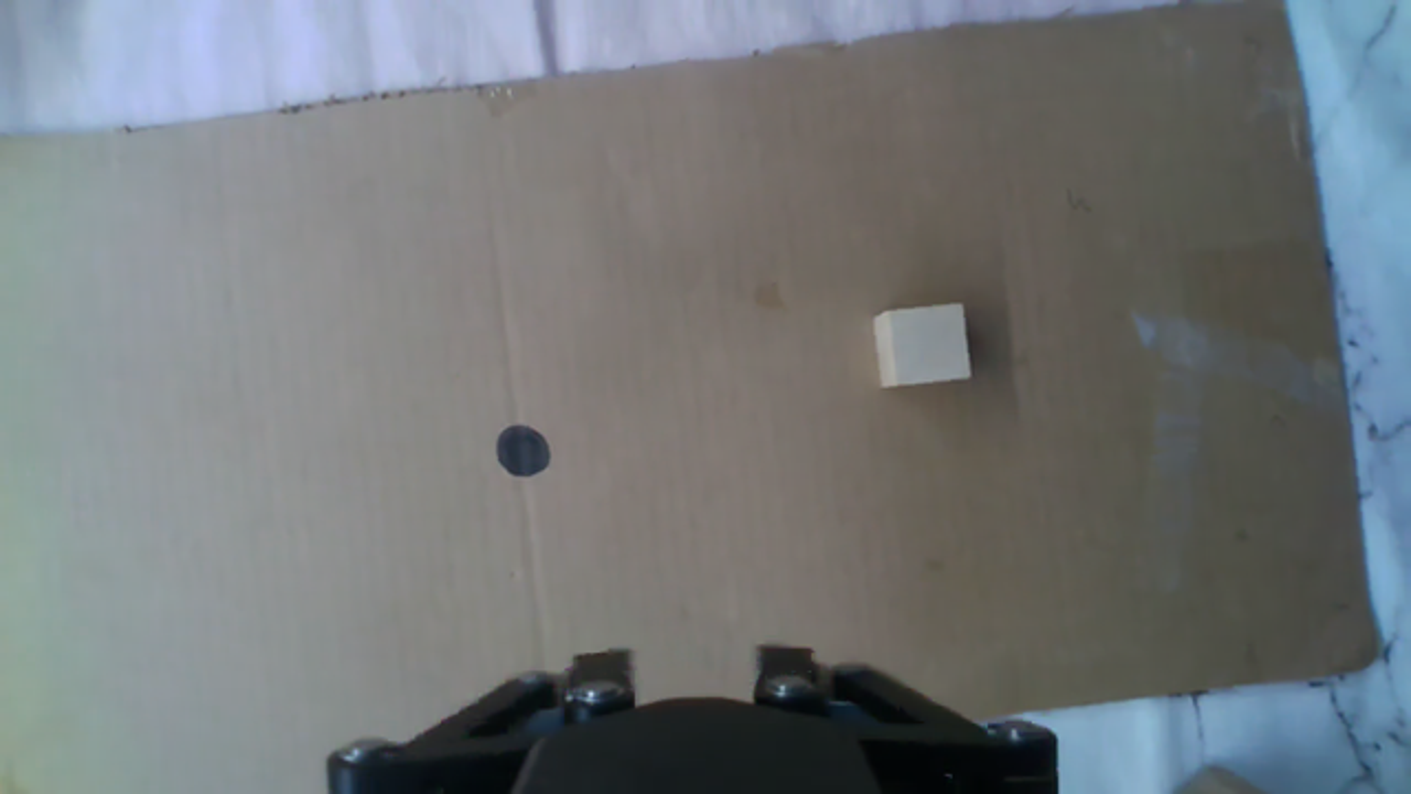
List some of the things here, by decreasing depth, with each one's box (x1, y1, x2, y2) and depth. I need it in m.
brown cardboard sheet: [0, 4, 1376, 794], 0.424 m
wooden cube: [873, 304, 970, 388], 0.398 m

